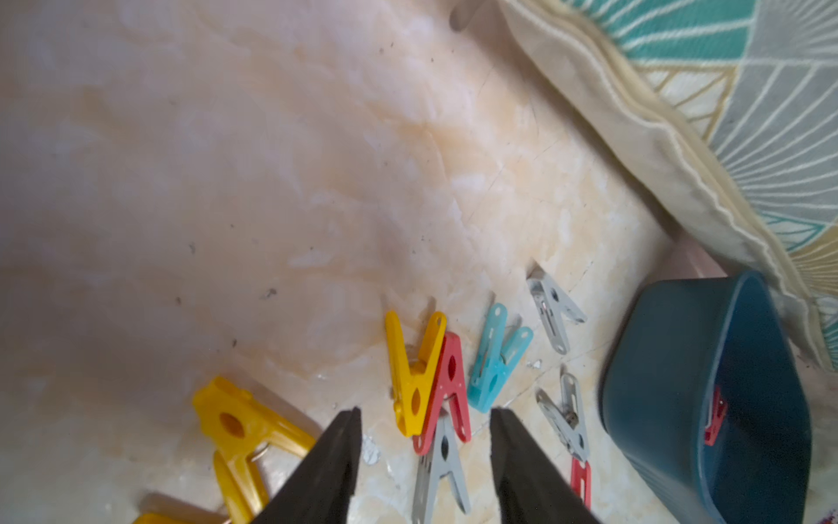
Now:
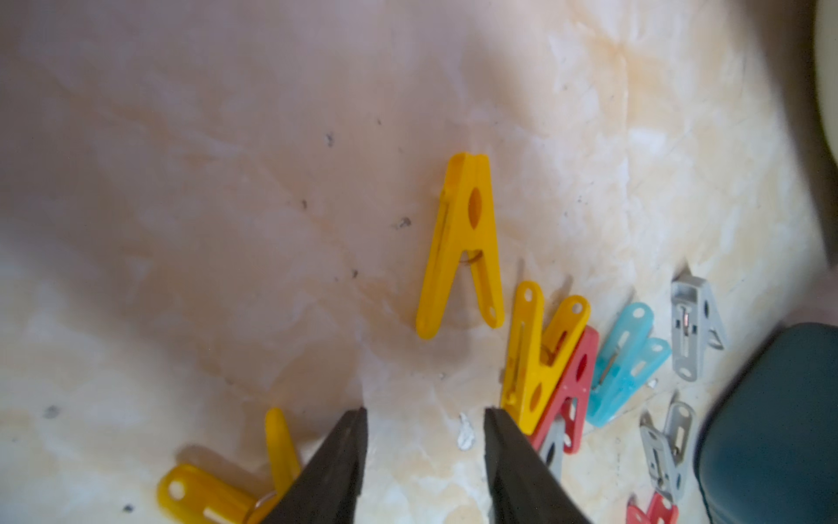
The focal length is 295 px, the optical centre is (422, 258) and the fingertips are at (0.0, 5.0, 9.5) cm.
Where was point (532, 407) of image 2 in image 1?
[414, 410]
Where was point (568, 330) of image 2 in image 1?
[433, 341]
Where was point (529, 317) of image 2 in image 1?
[392, 340]
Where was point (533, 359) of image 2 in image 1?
[404, 372]
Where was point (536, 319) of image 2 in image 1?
[397, 340]
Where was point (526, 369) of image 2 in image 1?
[400, 381]
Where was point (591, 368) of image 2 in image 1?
[461, 366]
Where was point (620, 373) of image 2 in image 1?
[491, 363]
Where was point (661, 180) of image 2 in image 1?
[490, 208]
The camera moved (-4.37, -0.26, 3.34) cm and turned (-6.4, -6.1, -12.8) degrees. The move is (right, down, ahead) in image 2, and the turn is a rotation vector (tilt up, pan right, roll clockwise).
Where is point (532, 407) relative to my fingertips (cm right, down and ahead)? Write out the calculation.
Match in image 1: (414, 410)
Lens distortion: small
Corrected for the turn = (414, 410) rotated by (6.4, 6.1, 12.8) degrees = (417, 368)
Shift in x = 417 − 532 = -115 px
Pixels from centre = 417 − 422 = -5 px
Depth = (focal length × move right − pixels from centre × move ahead) / shift = (295 × (-4.37) − (-5) × 3.34) / (-115) = (-1289.15 − (-16.7)) / (-115) = -1272.45 / (-115) = 11.1 cm
Right of the camera ≈ 4.1 cm
Down from the camera ≈ 5.2 cm
From the fingertips = (right, down, depth) − fingertips = (4.1, 5.2, 11.1) − (0.0, 5.0, 9.5) = (4.1, 0.2, 1.6) cm
If I closed now, would that point be between the fingertips? maybe
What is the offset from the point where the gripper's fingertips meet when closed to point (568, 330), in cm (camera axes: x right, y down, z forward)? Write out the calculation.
Match in image 1: (433, 341)
Lens distortion: small
Corrected for the turn = (433, 341) rotated by (6.4, 6.1, 12.8) degrees = (449, 311)
Shift in x = 449 − 568 = -119 px
Pixels from centre = 449 − 422 = 27 px
Depth = (focal length × move right − pixels from centre × move ahead) / shift = (295 × (-4.37) − 27 × 3.34) / (-119) = (-1289.15 − 90.18) / (-119) = -1379.33 / (-119) = 11.6 cm
Right of the camera ≈ 5.7 cm
Down from the camera ≈ 2.6 cm
From the fingertips = (right, down, depth) − fingertips = (5.7, 2.6, 11.6) − (0.0, 5.0, 9.5) = (5.7, -2.4, 2.1) cm
If I closed now, would that point be between the fingertips? no
